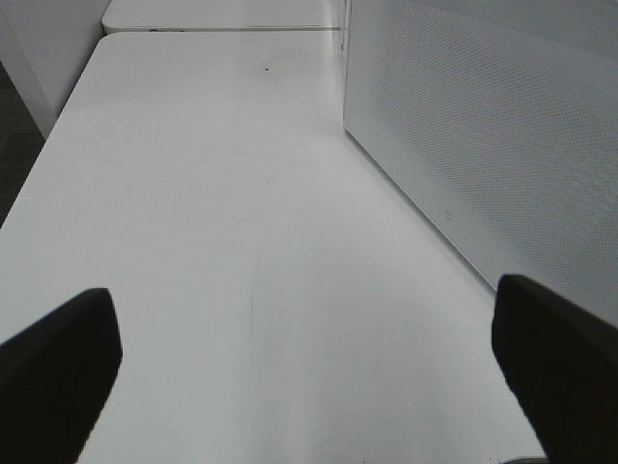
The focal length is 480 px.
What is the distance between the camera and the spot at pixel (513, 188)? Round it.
roughly 34 centimetres
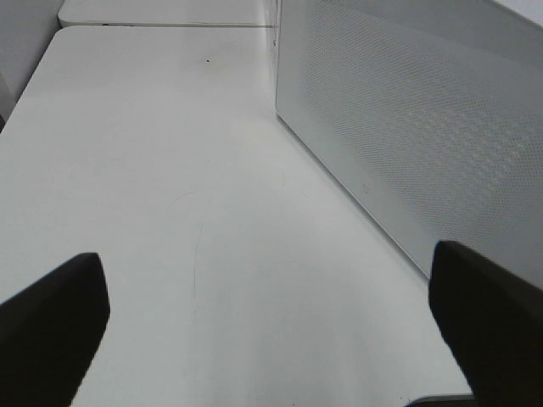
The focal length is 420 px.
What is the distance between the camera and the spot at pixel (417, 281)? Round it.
roughly 39 centimetres
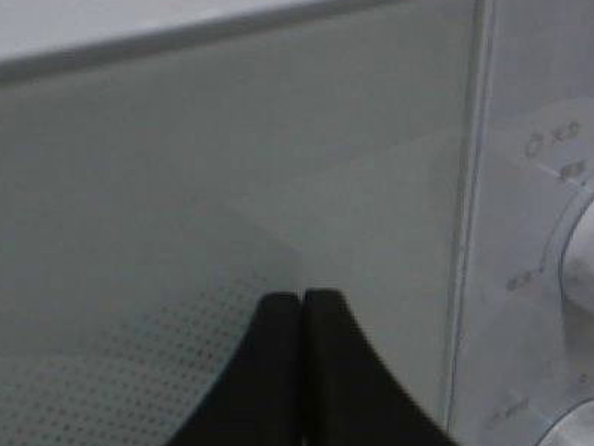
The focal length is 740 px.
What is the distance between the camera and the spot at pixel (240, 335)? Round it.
roughly 12 centimetres
